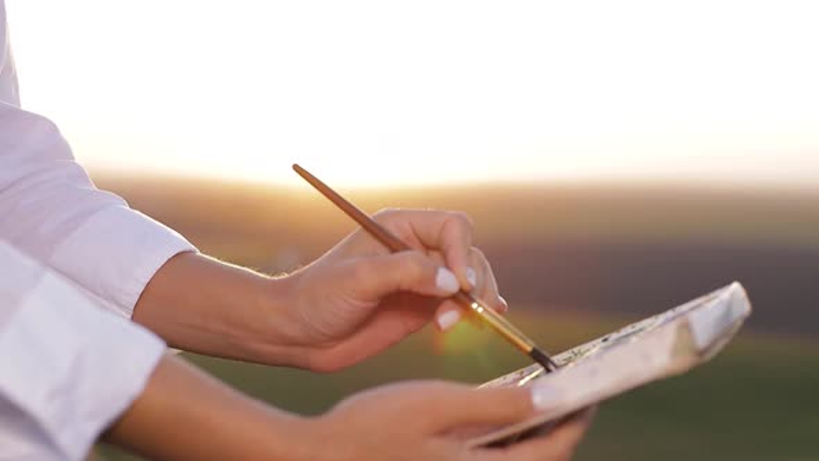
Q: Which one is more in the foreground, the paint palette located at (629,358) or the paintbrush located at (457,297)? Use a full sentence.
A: Checking the paint palette located at (629,358) against the paintbrush located at (457,297), the one with less depth is the paint palette.
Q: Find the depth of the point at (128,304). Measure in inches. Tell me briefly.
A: The point at (128,304) sits 39.9 in from the camera.
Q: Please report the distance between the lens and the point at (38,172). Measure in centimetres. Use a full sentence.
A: The distance between the lens and the point at (38,172) is 103.6 cm.
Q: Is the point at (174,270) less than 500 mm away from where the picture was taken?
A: No
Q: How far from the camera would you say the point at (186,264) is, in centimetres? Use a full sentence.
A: Looking through the camera, the point at (186,264) is about 102.3 cm away.
